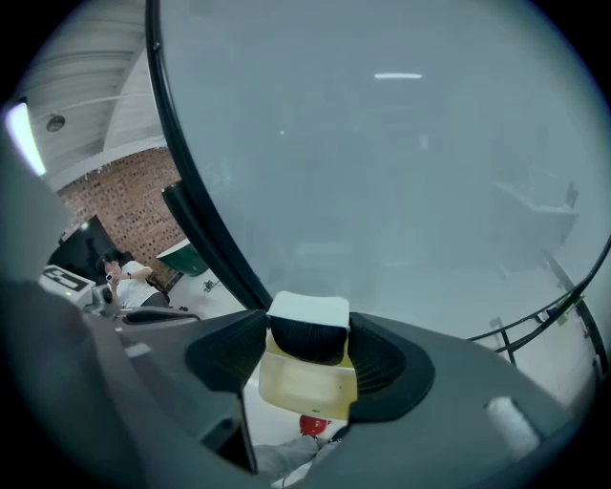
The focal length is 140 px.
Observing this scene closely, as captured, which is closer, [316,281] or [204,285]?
[316,281]

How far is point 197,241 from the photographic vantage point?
99mm

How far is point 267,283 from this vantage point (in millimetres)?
131

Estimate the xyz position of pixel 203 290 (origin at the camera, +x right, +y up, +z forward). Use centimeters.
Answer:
(-145.5, -68.5, 173.3)

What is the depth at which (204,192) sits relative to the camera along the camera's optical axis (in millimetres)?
83

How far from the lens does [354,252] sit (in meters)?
0.095

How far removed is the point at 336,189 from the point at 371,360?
0.097 metres

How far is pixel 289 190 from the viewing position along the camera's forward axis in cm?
7.7

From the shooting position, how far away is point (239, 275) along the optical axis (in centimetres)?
12.9

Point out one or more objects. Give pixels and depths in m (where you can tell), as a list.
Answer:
- eraser [307,324]: 0.086 m
- pale yellow whiteboard box [307,387]

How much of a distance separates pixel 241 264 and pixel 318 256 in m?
0.069

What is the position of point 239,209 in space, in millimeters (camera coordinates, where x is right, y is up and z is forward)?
(-45, 22, 89)

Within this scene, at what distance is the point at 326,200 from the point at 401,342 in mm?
81

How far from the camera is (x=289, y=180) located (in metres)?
0.074

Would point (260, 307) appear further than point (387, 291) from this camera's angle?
Yes

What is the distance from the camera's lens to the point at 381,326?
0.069 m

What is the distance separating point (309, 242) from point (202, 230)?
0.084 metres

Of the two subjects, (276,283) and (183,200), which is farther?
(276,283)
